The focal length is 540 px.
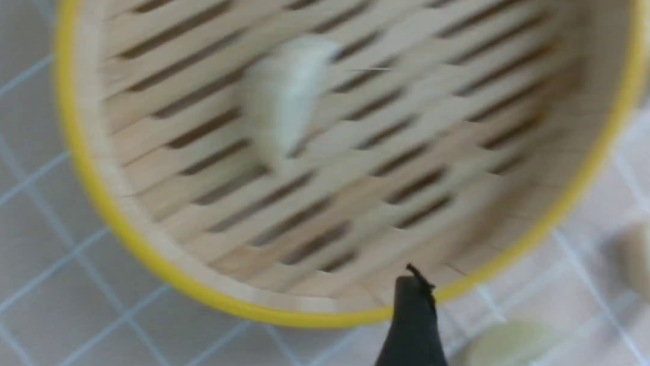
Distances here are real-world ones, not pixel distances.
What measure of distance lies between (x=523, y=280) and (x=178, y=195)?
0.186 m

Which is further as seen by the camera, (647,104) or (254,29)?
(647,104)

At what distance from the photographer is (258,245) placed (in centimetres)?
24.2

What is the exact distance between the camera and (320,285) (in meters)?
0.242

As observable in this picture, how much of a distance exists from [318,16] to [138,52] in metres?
0.081

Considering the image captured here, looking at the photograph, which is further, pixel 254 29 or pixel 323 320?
pixel 254 29

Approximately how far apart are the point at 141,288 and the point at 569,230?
8.92 inches

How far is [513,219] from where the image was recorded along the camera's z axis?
23.3 cm

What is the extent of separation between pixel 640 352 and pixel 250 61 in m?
0.264

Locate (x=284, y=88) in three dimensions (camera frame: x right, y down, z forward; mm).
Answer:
(-17, -41, 235)

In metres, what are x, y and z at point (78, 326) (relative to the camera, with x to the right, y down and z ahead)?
(-0.121, 0.070, 0.275)

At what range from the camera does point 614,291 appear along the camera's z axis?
0.979ft

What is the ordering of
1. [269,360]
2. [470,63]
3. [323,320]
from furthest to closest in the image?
[269,360]
[470,63]
[323,320]

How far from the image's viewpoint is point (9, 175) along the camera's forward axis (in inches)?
10.45

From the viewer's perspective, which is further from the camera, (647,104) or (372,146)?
(647,104)

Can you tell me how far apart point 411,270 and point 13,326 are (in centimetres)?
19.4

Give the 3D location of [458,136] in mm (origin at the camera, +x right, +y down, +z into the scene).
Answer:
(61, -21, 246)

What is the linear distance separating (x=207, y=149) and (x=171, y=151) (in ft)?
0.050

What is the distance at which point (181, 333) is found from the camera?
0.918 feet

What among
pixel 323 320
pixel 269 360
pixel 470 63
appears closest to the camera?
pixel 323 320

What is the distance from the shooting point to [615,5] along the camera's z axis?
22.3cm

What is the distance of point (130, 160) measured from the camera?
0.239 meters

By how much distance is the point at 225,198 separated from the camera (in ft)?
0.796
